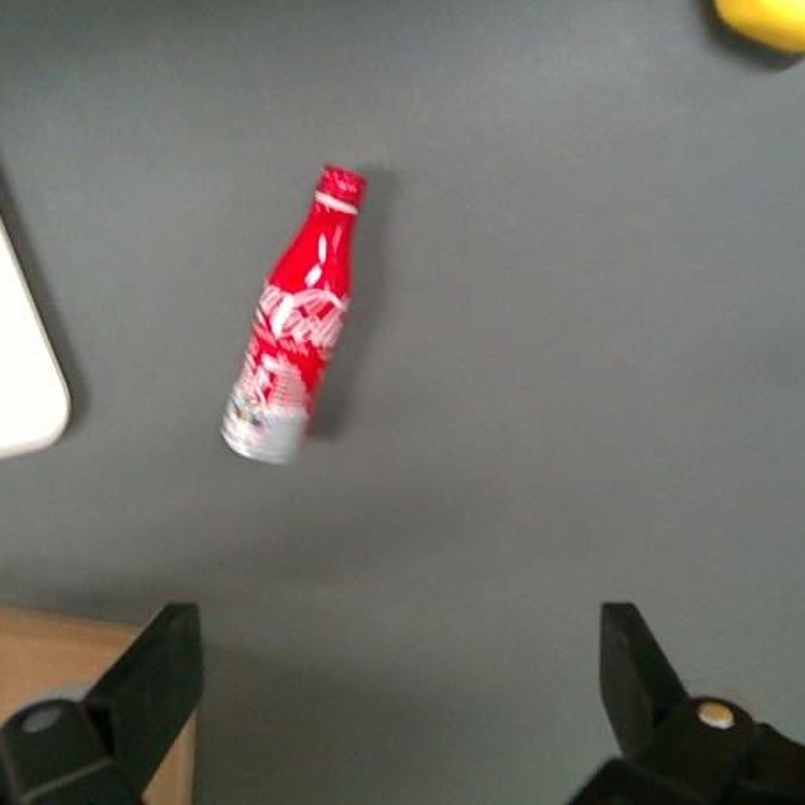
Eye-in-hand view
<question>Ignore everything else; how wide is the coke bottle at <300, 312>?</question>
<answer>I'd put it at 0.052 meters.</answer>
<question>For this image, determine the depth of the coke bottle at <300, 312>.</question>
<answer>I'd estimate 0.404 meters.</answer>
